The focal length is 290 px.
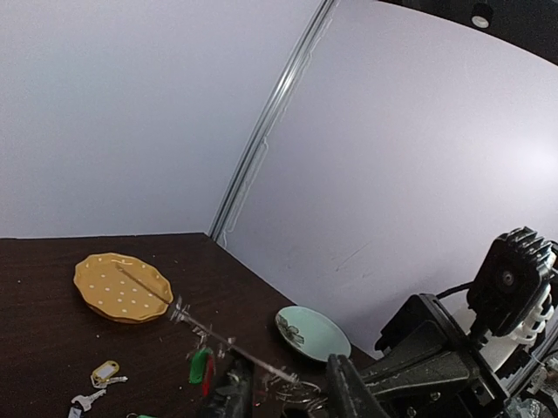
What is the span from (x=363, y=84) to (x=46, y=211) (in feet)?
2.785

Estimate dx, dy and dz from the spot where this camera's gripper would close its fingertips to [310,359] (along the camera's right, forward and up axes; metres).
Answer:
(0.048, 0.478, -0.248)

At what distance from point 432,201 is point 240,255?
23.94 inches

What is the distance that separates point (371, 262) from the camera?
743 millimetres

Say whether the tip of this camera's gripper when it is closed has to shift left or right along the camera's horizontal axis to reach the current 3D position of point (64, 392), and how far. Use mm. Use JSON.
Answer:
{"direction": "left", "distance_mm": 281}

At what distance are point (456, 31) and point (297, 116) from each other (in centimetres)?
54.6

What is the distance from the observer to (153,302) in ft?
1.625

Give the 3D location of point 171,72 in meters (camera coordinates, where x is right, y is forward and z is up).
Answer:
(-0.259, 0.564, 0.322)

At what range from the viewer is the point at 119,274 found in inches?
20.09

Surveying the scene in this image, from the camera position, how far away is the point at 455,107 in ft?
2.075

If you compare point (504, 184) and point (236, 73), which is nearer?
point (504, 184)

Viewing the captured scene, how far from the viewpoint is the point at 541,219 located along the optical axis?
52.5 cm

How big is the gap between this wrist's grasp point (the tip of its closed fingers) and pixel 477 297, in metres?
0.111

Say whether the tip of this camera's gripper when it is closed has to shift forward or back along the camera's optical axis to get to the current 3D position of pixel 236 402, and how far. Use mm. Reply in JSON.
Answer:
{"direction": "back", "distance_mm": 23}

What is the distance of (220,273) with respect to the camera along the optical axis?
2.436 feet

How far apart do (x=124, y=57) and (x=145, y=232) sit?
45.5 cm

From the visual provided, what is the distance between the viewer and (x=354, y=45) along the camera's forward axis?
0.765m

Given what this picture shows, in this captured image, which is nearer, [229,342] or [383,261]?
[229,342]

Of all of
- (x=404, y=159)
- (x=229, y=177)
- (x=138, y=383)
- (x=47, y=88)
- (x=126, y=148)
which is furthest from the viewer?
(x=229, y=177)

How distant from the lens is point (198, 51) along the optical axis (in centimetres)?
58.7

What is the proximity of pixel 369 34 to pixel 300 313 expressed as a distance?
81.6 centimetres

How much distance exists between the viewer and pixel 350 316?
0.763 metres

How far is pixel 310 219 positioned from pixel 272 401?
1.700 ft

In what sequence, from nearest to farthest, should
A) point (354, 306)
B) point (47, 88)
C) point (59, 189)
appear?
1. point (47, 88)
2. point (59, 189)
3. point (354, 306)

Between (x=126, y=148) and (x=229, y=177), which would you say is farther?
(x=229, y=177)

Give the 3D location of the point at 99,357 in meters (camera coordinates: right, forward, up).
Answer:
(-0.271, 0.331, -0.202)

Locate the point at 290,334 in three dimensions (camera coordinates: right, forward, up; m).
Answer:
(0.007, 0.612, -0.259)
